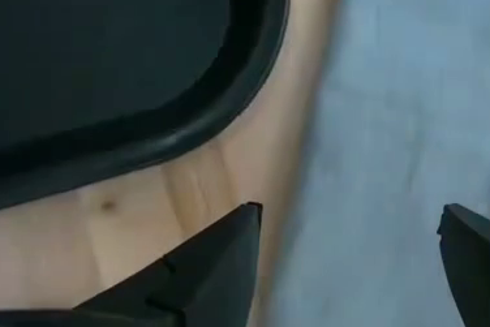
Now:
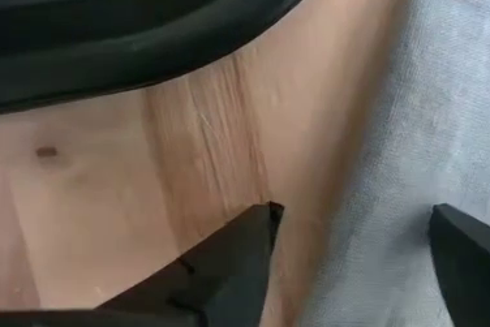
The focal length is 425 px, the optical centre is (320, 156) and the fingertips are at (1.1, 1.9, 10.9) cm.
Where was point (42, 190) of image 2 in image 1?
[106, 227]
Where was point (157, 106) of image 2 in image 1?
[171, 174]
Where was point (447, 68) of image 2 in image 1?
[345, 134]
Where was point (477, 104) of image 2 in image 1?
[371, 157]
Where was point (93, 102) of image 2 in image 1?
[133, 174]
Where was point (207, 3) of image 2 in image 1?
[198, 116]
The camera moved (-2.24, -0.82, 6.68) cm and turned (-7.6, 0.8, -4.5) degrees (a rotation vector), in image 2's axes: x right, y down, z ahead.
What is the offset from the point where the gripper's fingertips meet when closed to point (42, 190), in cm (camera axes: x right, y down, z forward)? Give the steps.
Match in image 1: (106, 227)
Lens distortion: small
With the camera's turn undone = (106, 227) rotated by (7.6, -0.8, 4.5) degrees = (98, 153)
Parallax in x = 98 - 42 = 56 px
Pixels from centre = 98 - 320 = -222 px
Depth = (focal length * move right - pixels from centre * move ahead) / parallax = (425 * (-2.24) - (-222) * 6.68) / 56 = (-952 - (-1482.96)) / 56 = 530.96 / 56 = 9.5 cm
Right of the camera = (x - centre x) * depth / focal length = (42 - 320) * 9.5 / 425 = -6.2 cm
Down from the camera = (y - centre y) * depth / focal length = (190 - 156) * 9.5 / 425 = 0.8 cm
Offset = (right, down, depth) - fingertips = (-6.2, 0.8, 9.5) - (1.1, 1.9, 10.9) = (-7.3, -1.1, -1.4) cm
Between the fingers? no
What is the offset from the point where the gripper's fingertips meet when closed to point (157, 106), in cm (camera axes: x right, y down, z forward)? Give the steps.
Match in image 1: (171, 174)
Lens distortion: small
With the camera's turn undone = (171, 174) rotated by (7.6, -0.8, 4.5) degrees = (165, 105)
Parallax in x = 165 - 157 = 8 px, too small to triangulate
Estimated depth ~ 9.6 cm
Right of the camera = (x - centre x) * depth / focal length = (157 - 320) * 9.6 / 425 = -3.7 cm
Down from the camera = (y - centre y) * depth / focal length = (106 - 156) * 9.6 / 425 = -1.1 cm
Offset = (right, down, depth) - fingertips = (-3.7, -1.1, 9.6) - (1.1, 1.9, 10.9) = (-4.8, -3.0, -1.3) cm
Between the fingers? no
